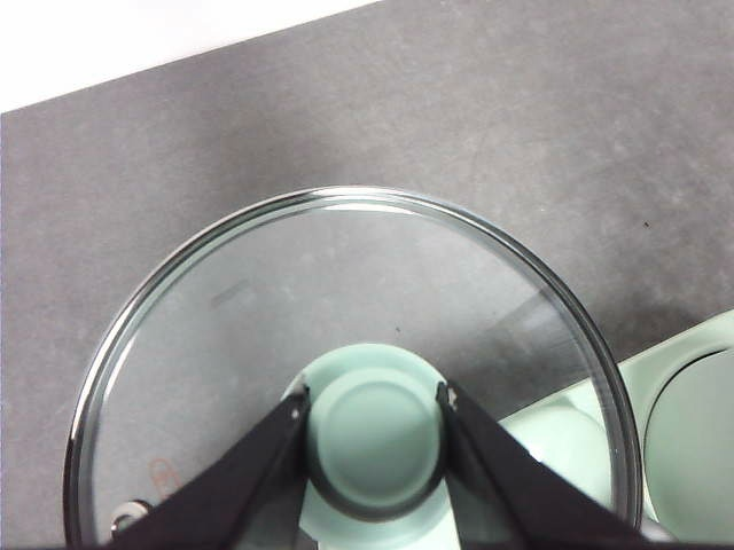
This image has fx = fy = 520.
> How far do you reckon the surface at (564, 94) is from the surface at (30, 280)? Measure in meters.
Around 0.455 m
> How far do you reckon the surface at (280, 304) is from the surface at (407, 265)? Measure in meters.
Around 0.097 m
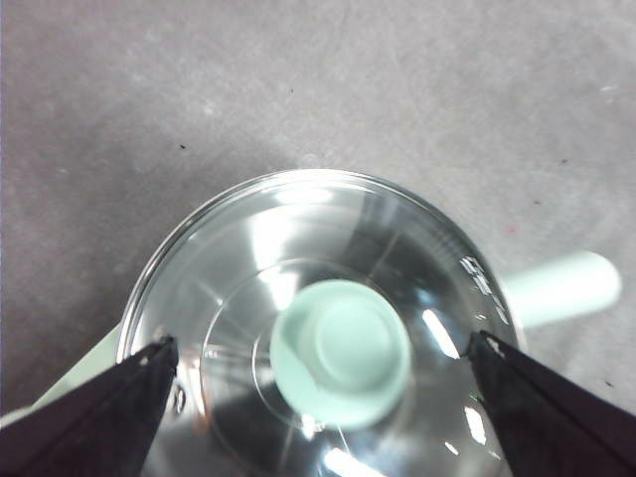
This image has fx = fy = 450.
> How far do you reckon the surface at (78, 274) is from the green knob at (343, 350)? Measure in meters.
Around 0.248 m
> How far do you reckon the surface at (153, 111) is from the surface at (515, 134)? Measure in meters.
Around 0.307 m
